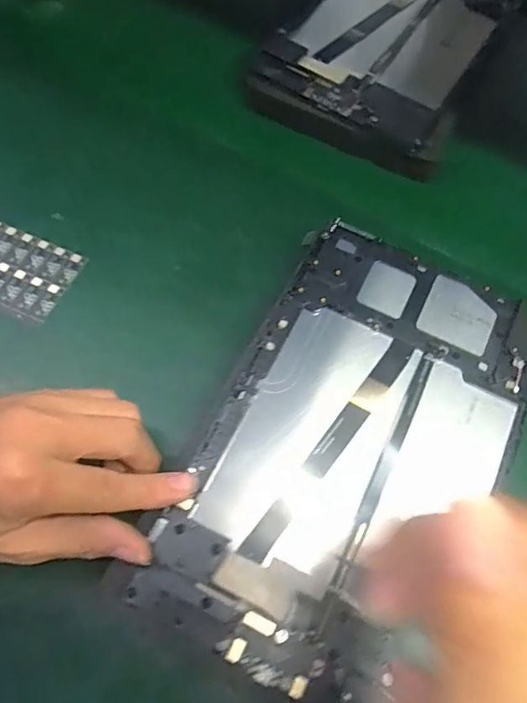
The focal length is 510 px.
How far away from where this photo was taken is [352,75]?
0.38 m

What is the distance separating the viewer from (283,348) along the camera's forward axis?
0.28 metres

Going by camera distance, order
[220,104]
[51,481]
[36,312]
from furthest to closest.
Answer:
[220,104], [36,312], [51,481]

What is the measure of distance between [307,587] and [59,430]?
0.438 ft

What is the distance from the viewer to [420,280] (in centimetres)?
30.6

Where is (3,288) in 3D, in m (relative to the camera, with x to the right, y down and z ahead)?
(-0.160, -0.039, 0.325)

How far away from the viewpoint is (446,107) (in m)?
0.38

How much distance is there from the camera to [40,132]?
0.45 m

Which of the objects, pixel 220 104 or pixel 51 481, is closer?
pixel 51 481

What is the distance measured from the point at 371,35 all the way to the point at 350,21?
2.1cm

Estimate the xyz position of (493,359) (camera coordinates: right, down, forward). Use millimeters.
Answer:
(132, 5, 285)

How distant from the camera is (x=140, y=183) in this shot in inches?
19.11

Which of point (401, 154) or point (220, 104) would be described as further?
point (220, 104)

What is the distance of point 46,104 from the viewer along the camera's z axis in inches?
17.23

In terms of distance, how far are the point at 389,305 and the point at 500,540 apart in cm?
21.3

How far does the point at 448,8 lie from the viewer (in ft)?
1.37

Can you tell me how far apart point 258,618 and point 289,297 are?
168mm

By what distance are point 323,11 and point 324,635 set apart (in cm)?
45.1

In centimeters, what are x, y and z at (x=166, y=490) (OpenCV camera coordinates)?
(-4.6, 6.6, 24.3)

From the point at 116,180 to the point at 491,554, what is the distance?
1.568 feet

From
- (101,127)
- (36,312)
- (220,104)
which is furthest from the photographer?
(101,127)

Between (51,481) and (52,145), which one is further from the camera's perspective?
(52,145)

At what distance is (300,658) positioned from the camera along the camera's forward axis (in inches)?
8.82
